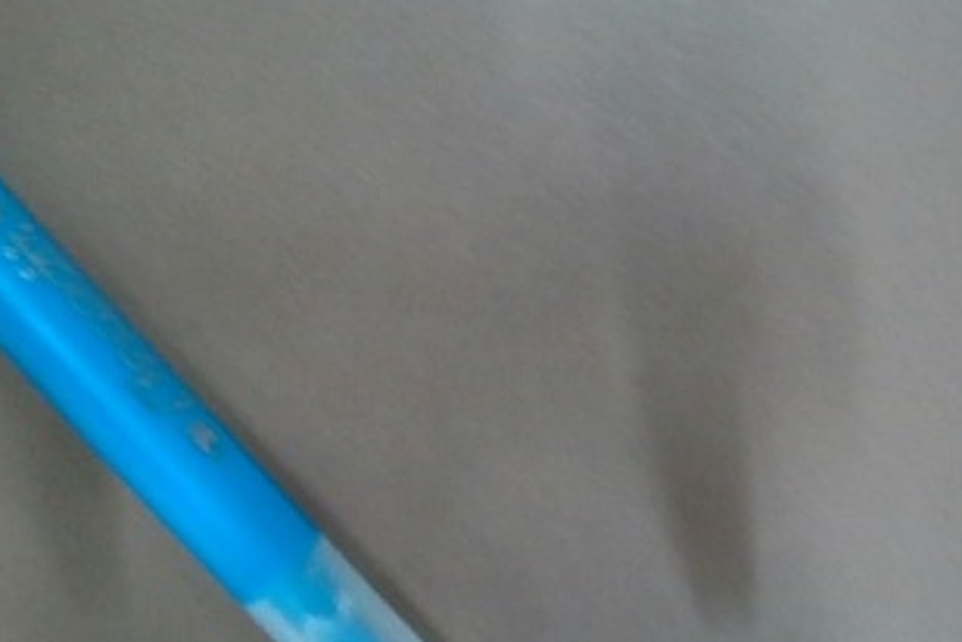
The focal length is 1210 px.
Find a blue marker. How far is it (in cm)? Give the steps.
Position in the image: (88, 372)
Edge pixels: (77, 431), (161, 353)
Apparent size = √((161 - 77)² + (431 - 353)²) = 115 px
Physical size ≈ 1.5 cm
Distance = focal length × physical size / apparent size = 1210 × 1.5 / 115 = 15.8 cm
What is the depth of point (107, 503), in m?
0.174
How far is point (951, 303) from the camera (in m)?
0.167
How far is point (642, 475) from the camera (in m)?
0.172
